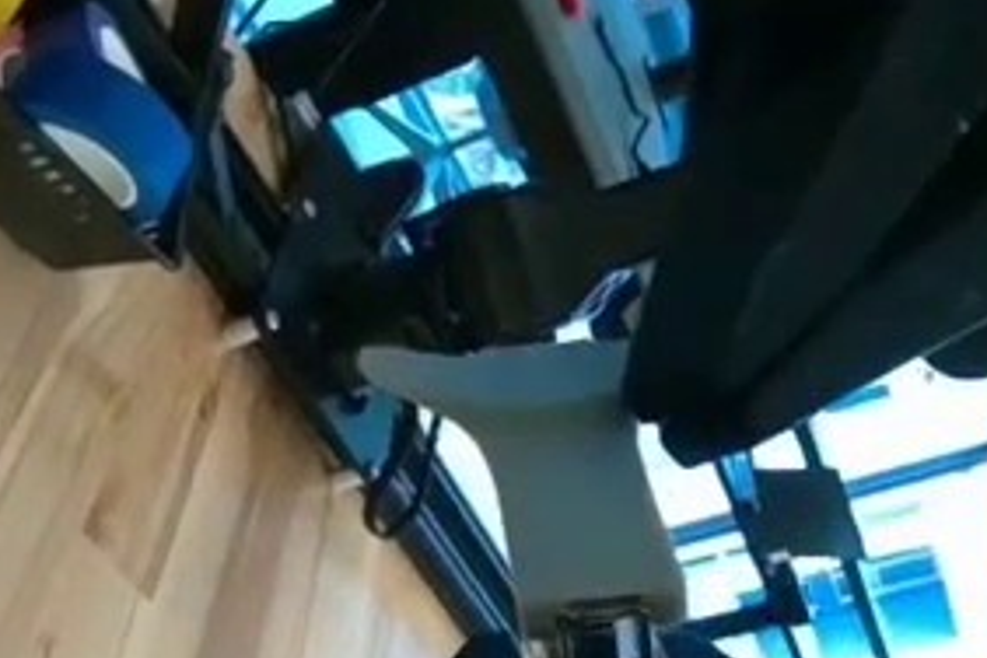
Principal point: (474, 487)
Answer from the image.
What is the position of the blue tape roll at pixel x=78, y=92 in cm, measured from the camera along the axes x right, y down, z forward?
[-14.1, -13.1, 37.9]
